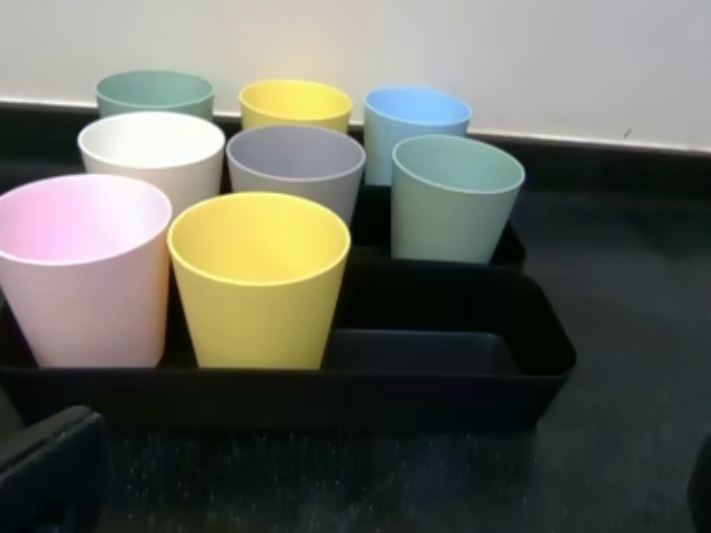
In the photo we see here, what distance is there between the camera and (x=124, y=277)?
0.257 m

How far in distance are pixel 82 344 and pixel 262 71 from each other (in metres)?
0.310

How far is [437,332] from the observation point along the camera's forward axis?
36.3 cm

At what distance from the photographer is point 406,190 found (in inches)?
14.27

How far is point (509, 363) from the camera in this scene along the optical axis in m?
0.346

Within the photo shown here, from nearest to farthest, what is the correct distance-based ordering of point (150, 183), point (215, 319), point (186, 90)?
point (215, 319) → point (150, 183) → point (186, 90)

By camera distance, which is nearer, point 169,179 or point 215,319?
point 215,319

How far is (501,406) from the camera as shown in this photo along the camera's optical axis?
0.963 feet

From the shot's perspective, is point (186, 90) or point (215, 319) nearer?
point (215, 319)

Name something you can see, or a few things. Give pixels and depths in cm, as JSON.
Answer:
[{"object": "pale wall", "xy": [685, 21], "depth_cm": 48.4}]

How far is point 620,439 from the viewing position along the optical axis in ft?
1.000

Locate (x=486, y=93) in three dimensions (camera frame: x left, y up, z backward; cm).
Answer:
(-11.1, 14.6, -51.9)

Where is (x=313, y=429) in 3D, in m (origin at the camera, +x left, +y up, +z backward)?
(0.020, -0.078, -0.294)

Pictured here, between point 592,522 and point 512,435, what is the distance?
0.056 m

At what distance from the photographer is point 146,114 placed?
0.375 m

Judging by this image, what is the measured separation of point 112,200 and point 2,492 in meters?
0.250

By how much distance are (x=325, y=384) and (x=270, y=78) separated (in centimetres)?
31.8

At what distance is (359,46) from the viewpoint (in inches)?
19.55
